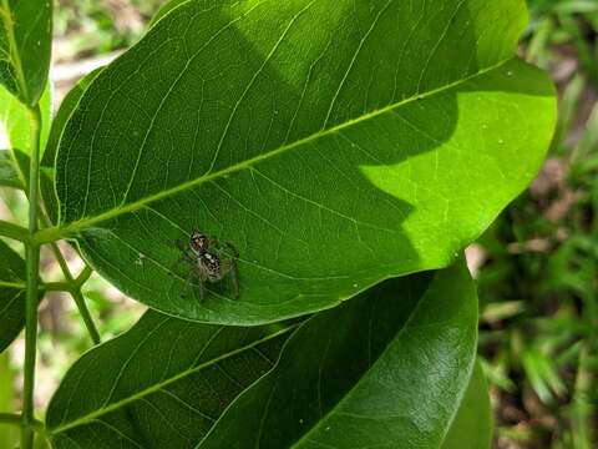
So how far away from us is the jumping spider in this picture (cm)?
=> 15 cm
Depth of the point at (178, 296) from the viewer (cm)?
=> 15 cm
Checking: how far is the point at (408, 127) from the jumping spider at (209, 261) (cm)?
=> 3 cm
Say the depth of the point at (135, 248). Use cm.
=> 16 cm
What's the depth to the point at (408, 127) (cm)?
=> 16 cm
Checking: how far is the point at (520, 149) from the point at (178, 296) (cm)?
=> 5 cm
I'd like the distance from the camera to the point at (520, 149). Use cm.
=> 16 cm
